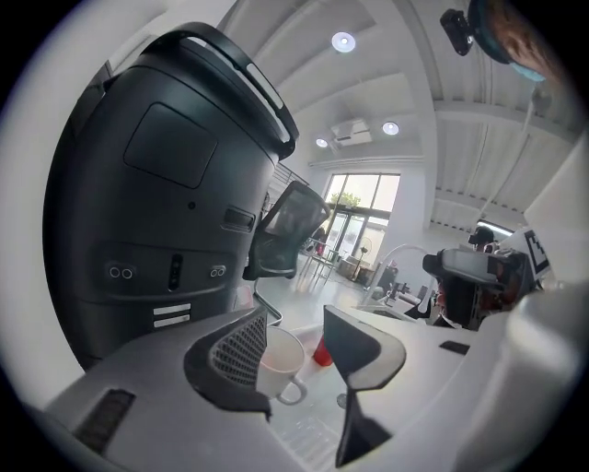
depth of the surface at (393, 266)
Use m. Roughly is fine.
Answer:
3.3
depth of the surface at (416, 293)
Use m. Roughly is fine.
Answer:
3.1
depth of the surface at (335, 238)
Use m. Roughly is fine.
Answer:
5.6
depth of the surface at (370, 217)
Use m. Roughly is fine.
Answer:
4.8
depth of the surface at (361, 150)
Use m. Roughly is fine.
Answer:
4.9
depth of the surface at (364, 247)
Use m. Roughly is fine.
Answer:
4.4
Checking: how far is the surface at (225, 224) from my camera right now (m)? Roughly is fine.
Answer:
0.3
Checking: how far is the surface at (416, 293) from the surface at (393, 266) (m)? Roughly is fine.
Answer:
1.1
